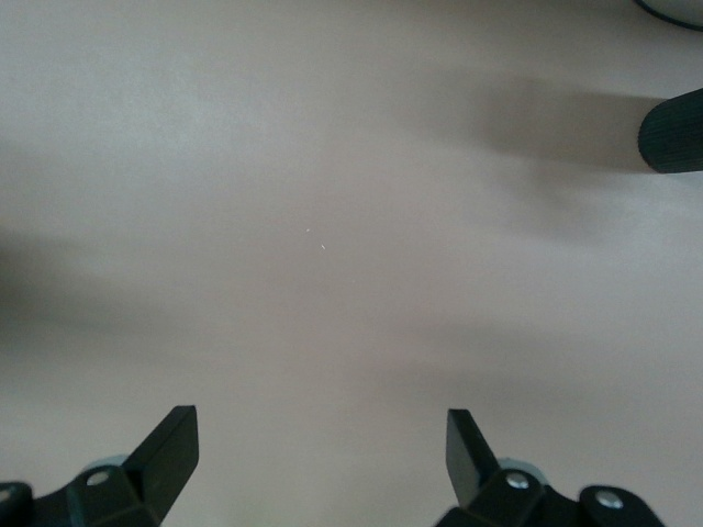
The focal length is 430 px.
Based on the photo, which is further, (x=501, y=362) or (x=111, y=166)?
(x=501, y=362)

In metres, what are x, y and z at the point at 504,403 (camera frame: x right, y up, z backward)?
(0.217, -0.200, -0.610)

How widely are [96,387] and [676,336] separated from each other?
2.714ft

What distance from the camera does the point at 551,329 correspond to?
0.596 meters

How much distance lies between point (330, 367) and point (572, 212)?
0.394 meters

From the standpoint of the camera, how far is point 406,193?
564 millimetres

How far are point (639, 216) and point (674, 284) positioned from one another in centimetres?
11.2

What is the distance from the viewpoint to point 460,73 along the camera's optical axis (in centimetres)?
54.3

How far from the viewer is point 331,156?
0.555 metres

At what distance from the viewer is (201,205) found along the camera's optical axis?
0.562 meters

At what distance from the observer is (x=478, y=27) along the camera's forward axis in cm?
53.5

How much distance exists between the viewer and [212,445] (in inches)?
24.12

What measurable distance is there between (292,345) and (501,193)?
13.81 inches

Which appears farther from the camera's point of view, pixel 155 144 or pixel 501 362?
pixel 501 362

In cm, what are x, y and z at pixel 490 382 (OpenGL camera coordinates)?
(19.5, -16.8, -60.5)

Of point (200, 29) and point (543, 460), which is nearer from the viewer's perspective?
point (200, 29)

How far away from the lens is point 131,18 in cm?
52.6

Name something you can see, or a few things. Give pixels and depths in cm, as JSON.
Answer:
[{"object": "black stub", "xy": [671, 131], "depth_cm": 48.9}]
